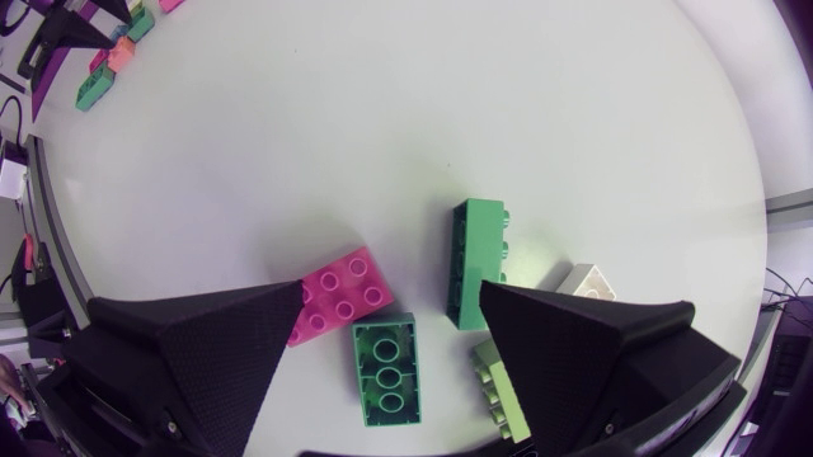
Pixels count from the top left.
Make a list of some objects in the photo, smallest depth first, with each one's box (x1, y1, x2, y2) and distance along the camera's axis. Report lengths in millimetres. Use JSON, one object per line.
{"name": "green toy brick", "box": [471, 339, 531, 443], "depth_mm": 124}
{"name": "green toy brick", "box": [447, 199, 509, 330], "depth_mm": 129}
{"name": "green toy brick", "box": [352, 314, 420, 427], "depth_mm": 132}
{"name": "white toy brick", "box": [556, 264, 616, 301], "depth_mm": 137}
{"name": "pink toy brick", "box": [287, 248, 394, 347], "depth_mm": 139}

